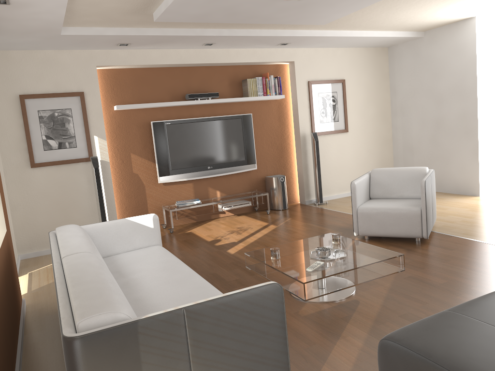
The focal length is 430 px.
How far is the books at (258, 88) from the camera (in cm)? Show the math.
Endpoints: (257, 77), (258, 96)
True size ≈ 30.3 cm
Size in the image = √((258 − 257)² + (96 − 77)²) = 19 px
Distance = focal length × true size ÷ size in the image = 430 × 30.3 ÷ 19 = 685.7 cm
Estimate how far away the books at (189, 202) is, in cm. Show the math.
Endpoints: (175, 204), (200, 201)
True size ≈ 36.8 cm
Size in the image = √((200 − 175)² + (204 − 201)²) = 25 px
Distance = focal length × true size ÷ size in the image = 430 × 36.8 ÷ 25 = 633.0 cm
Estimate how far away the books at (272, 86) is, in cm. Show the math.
Endpoints: (271, 74), (273, 95)
True size ≈ 33.1 cm
Size in the image = √((273 − 271)² + (95 − 74)²) = 21 px
Distance = focal length × true size ÷ size in the image = 430 × 33.1 ÷ 21 = 677.8 cm
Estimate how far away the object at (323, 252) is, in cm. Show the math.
Endpoints: (315, 252), (330, 252)
True size ≈ 11.5 cm
Size in the image = 330 − 315 = 15 px
Distance = focal length × true size ÷ size in the image = 430 × 11.5 ÷ 15 = 329.7 cm
